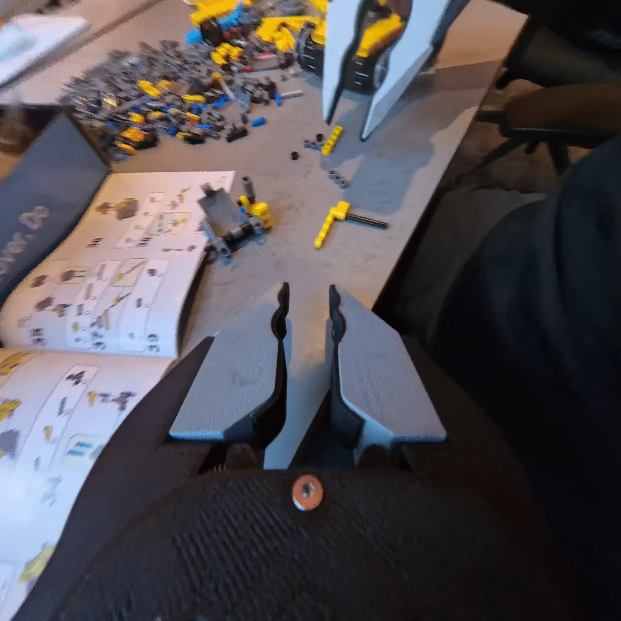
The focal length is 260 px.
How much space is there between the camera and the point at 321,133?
256 millimetres

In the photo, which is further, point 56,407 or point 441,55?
point 441,55

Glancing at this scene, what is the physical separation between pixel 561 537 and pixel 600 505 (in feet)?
0.114

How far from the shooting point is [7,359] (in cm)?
16.6

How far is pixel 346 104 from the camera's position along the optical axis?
0.918 ft

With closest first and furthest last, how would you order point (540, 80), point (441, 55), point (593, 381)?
point (593, 381)
point (441, 55)
point (540, 80)

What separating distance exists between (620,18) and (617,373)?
90.3cm

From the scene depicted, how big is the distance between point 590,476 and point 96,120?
1.667 feet

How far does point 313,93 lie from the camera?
0.966 feet

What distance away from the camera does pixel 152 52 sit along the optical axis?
352mm

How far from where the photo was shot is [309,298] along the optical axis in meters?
0.184

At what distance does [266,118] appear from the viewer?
11.09 inches

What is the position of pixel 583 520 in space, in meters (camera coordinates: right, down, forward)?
(0.133, 0.102, 0.127)

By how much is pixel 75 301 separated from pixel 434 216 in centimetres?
37.1

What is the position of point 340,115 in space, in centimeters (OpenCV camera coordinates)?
(3.1, -20.4, 27.3)

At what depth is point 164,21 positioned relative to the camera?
0.421 metres

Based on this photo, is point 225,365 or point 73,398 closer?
point 225,365
